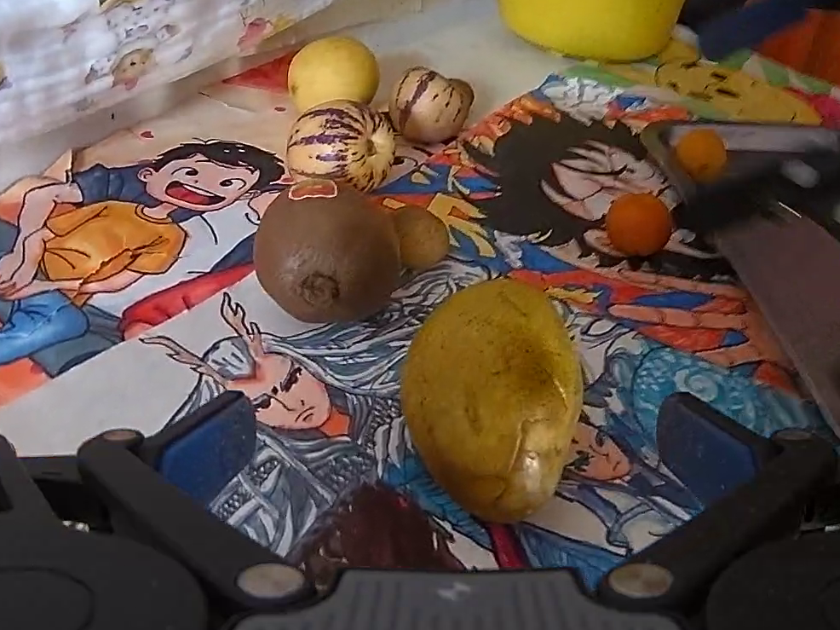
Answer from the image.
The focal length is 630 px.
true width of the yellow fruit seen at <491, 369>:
2.0 inches.
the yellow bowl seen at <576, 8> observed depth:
19.9 inches.
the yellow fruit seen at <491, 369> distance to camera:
6.5 inches.
